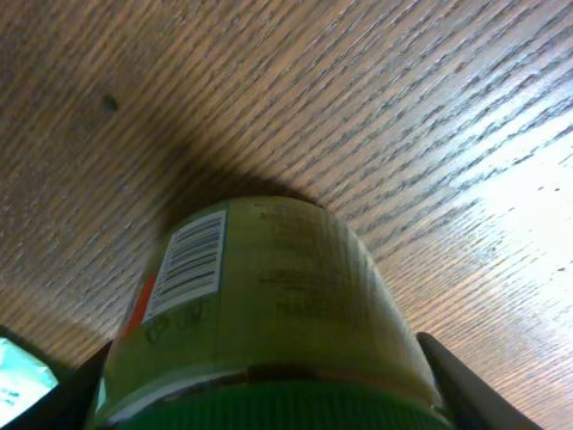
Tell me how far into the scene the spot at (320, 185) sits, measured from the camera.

4.1 inches

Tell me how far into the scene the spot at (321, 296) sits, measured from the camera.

2.7 inches

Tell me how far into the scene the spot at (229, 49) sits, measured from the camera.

3.5 inches

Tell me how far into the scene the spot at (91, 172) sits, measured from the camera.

3.9 inches

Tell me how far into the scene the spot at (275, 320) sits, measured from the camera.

2.4 inches

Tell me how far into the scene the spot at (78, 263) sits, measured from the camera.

4.4 inches

